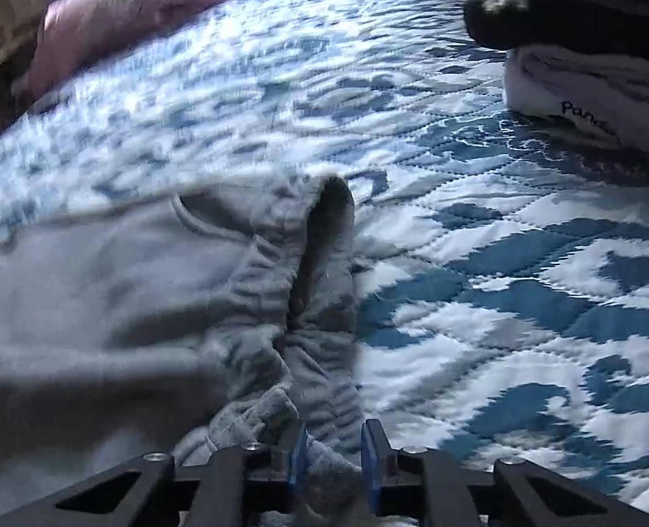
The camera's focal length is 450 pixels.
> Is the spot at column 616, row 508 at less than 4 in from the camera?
Yes.
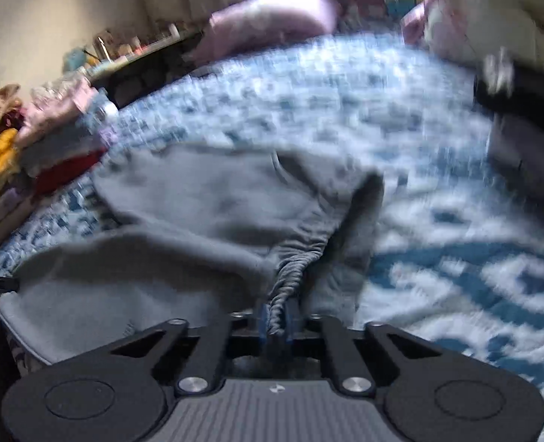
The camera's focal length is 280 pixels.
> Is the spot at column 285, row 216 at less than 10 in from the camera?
Yes.
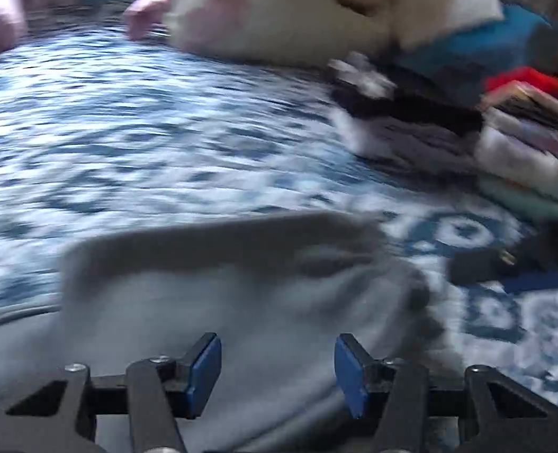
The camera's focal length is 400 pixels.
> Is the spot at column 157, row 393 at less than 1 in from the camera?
No.
